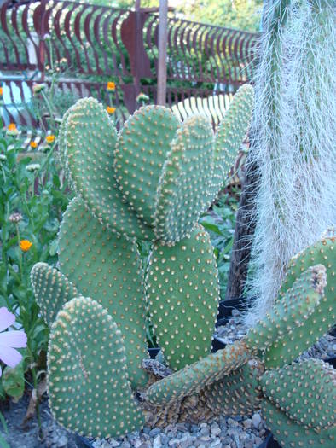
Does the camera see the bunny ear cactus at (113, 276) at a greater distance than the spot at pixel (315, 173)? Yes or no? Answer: no
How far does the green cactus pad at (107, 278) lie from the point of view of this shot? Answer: 76.2 centimeters
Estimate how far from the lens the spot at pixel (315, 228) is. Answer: 95.3 centimeters
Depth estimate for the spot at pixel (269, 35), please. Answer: 92.9 centimeters
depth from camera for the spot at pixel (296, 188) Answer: 94.3 centimeters
